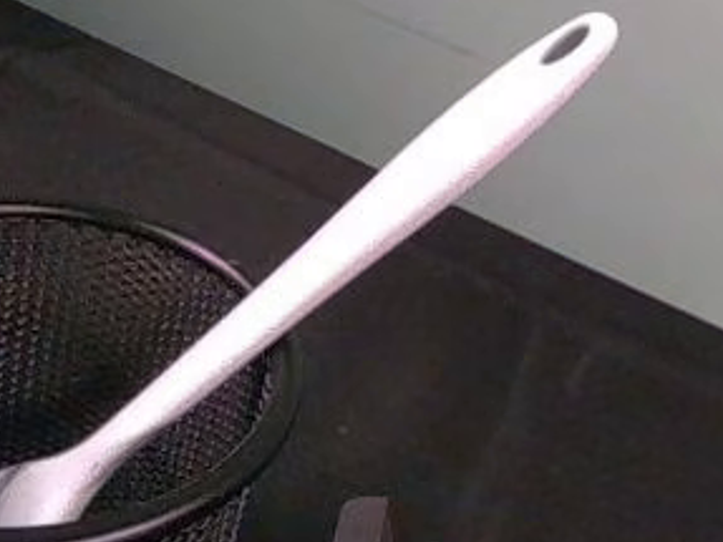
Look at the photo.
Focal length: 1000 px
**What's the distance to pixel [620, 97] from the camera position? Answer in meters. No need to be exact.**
0.71 m.

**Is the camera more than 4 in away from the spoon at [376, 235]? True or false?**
true

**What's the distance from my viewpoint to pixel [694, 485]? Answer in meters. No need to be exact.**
Maybe 0.34 m.

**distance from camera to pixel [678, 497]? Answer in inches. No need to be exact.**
I'd say 13 in.

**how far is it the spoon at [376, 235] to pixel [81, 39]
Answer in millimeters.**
It's about 340 mm.

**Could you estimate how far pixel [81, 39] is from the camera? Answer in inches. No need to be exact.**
It's about 19 in away.

